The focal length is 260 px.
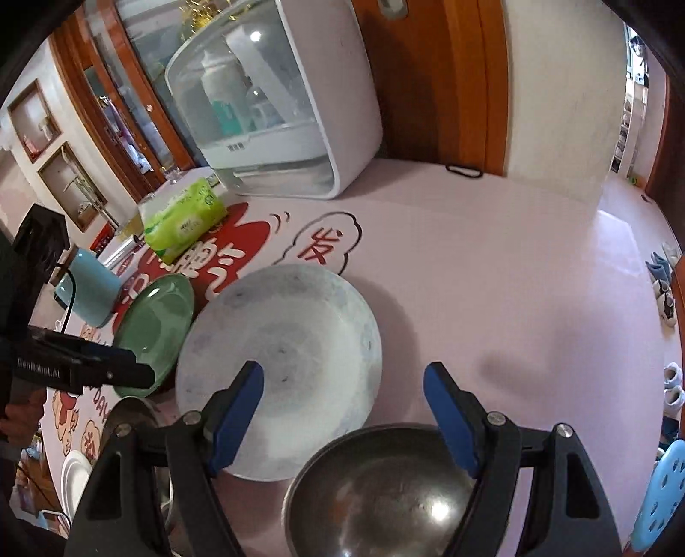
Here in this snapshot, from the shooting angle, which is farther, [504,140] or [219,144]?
[219,144]

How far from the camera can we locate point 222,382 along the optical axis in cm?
20.8

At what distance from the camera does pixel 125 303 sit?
328 millimetres

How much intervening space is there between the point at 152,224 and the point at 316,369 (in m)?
0.342

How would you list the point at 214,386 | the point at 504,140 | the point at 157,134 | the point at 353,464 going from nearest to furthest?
the point at 353,464 < the point at 214,386 < the point at 504,140 < the point at 157,134

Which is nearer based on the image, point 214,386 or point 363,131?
point 214,386

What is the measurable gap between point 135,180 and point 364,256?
1.480m

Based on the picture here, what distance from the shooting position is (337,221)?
0.295m

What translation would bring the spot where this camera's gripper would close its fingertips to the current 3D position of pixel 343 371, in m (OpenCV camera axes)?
(-0.001, 0.021, 0.064)

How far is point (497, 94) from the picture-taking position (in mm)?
207

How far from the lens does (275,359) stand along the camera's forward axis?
211 millimetres

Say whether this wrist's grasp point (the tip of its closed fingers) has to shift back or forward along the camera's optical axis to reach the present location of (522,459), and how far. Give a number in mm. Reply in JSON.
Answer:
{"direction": "back", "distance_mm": 71}

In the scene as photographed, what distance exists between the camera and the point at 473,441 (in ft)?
0.211

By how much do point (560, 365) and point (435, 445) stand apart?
122 mm

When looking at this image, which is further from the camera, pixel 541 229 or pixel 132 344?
pixel 132 344

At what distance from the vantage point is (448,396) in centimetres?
8.6

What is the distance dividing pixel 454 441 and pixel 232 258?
30.8 centimetres

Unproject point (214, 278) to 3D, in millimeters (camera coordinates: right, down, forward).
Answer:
(-158, -20, 294)

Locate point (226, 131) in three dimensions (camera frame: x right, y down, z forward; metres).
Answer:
(-0.180, -0.251, 0.316)

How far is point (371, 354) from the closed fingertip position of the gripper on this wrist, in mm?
58

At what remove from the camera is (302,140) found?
24.6 centimetres

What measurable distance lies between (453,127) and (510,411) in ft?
1.119

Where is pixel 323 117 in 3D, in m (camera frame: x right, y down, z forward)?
(-0.021, -0.181, 0.221)

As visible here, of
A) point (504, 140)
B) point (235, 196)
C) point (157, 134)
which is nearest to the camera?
point (504, 140)

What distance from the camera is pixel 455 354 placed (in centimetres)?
17.9

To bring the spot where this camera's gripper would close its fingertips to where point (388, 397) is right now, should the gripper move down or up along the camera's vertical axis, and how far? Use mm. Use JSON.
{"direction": "down", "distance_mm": 36}

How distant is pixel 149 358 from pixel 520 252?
0.421 metres
